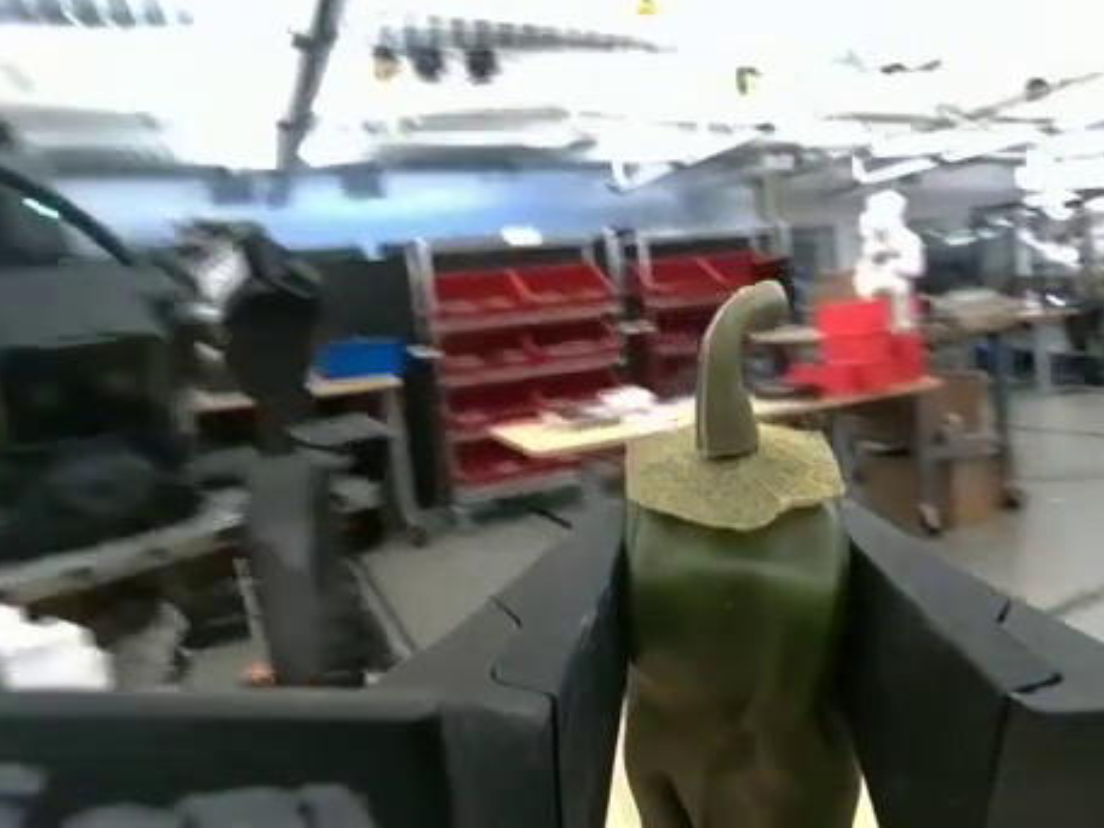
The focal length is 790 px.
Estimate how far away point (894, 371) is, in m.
3.045
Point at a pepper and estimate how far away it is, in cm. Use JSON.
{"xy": [739, 754], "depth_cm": 9.2}
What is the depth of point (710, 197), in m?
5.169
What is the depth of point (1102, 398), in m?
5.145
